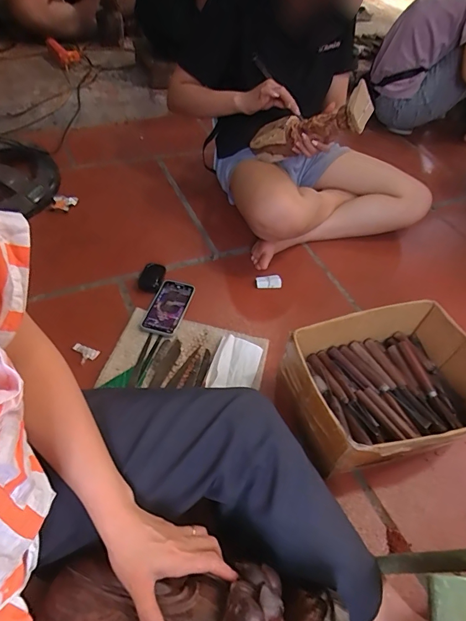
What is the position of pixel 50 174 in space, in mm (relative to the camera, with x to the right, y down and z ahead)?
(-520, -388, 1091)

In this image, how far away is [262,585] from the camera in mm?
401

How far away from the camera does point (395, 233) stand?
42.15 inches

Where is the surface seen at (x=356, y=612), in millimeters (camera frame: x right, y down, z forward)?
(145, 355, 452)

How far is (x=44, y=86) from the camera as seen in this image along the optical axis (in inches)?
48.96

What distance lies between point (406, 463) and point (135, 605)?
0.516 meters

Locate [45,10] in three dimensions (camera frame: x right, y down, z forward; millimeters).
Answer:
(-679, -1088, 1392)

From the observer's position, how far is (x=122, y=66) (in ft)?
4.793

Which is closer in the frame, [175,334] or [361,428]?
[361,428]

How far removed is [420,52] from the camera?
1.147 meters

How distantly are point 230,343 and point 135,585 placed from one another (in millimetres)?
476

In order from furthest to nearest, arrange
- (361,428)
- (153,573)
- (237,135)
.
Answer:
(237,135) > (361,428) > (153,573)

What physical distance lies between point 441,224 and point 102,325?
0.997 metres

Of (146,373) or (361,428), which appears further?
(146,373)

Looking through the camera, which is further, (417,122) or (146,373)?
(417,122)

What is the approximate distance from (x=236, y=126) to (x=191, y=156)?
0.241m

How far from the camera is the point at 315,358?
0.745 metres

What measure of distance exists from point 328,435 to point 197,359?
0.997ft

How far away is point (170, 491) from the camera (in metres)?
0.443

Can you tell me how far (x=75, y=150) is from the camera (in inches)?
46.71

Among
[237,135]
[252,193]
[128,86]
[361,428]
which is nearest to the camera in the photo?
[361,428]

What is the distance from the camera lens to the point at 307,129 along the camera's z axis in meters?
0.885

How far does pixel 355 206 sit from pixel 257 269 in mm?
328
